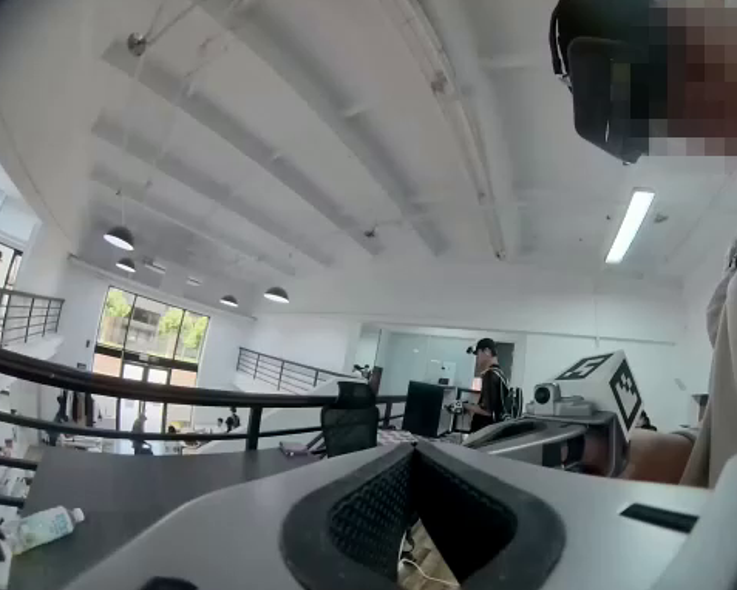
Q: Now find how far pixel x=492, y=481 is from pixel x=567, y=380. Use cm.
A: 20.7
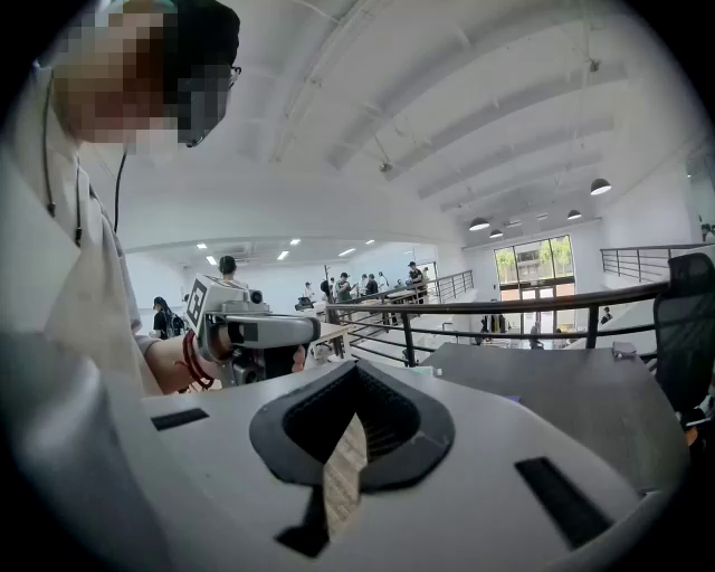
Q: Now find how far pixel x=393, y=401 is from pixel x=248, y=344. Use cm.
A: 17.9
